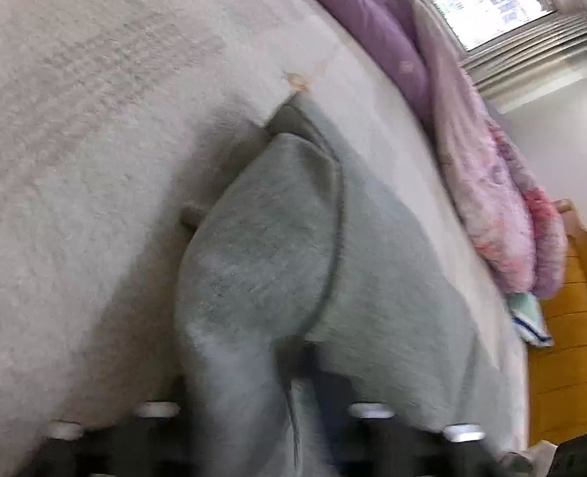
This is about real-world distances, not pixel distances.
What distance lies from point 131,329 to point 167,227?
44mm

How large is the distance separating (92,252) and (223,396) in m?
0.07

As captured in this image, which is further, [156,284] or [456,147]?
[456,147]

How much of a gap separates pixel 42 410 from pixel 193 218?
0.10 meters

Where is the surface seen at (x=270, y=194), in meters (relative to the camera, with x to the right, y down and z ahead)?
(-0.009, -0.017, 0.121)

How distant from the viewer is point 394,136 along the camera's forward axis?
1.429ft

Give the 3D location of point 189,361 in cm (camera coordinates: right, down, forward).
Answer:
(-3.0, 3.5, 8.3)

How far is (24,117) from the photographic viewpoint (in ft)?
0.28

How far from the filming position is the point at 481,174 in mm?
660

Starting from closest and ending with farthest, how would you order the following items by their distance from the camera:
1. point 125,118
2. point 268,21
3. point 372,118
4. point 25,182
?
point 25,182 < point 125,118 < point 268,21 < point 372,118

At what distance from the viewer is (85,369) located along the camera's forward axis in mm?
79

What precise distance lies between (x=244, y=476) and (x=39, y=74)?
18.3 cm

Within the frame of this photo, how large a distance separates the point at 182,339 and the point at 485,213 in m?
0.73

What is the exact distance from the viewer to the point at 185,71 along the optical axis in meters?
0.16

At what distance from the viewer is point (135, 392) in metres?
0.09

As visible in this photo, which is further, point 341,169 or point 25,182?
point 341,169

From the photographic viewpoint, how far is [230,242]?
0.348 ft

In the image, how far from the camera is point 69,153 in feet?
0.32

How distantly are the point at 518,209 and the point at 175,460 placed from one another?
0.98m

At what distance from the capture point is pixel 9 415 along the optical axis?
5.3cm

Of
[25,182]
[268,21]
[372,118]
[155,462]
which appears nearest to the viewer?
[155,462]

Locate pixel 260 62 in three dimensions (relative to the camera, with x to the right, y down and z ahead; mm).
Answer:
(-23, -144, 230)

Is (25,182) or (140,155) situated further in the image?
(140,155)
